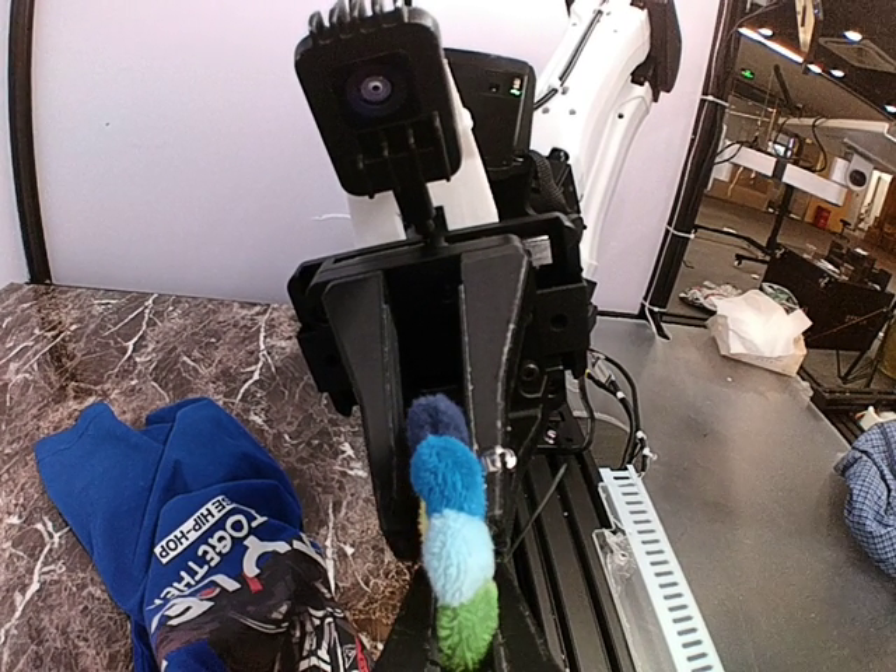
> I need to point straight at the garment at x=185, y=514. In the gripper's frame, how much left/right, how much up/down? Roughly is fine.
left by 6 inches, down by 4 inches
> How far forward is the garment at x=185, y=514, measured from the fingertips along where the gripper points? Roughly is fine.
5 inches
